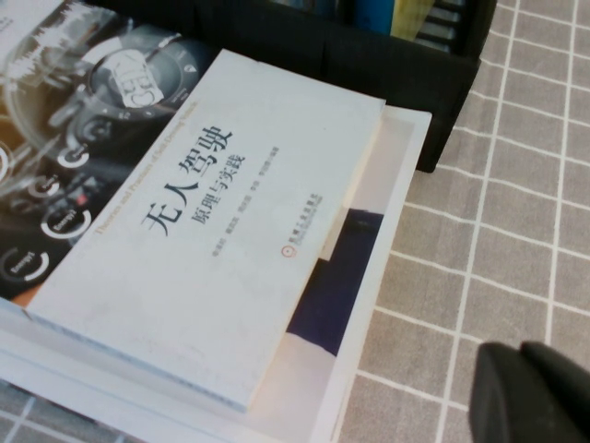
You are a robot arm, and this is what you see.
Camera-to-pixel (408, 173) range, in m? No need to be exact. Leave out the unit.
0.32

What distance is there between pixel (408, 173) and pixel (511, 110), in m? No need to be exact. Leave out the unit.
0.15

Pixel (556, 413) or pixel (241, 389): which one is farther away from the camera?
pixel (241, 389)

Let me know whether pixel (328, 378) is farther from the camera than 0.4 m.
No.

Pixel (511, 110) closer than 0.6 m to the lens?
Yes.

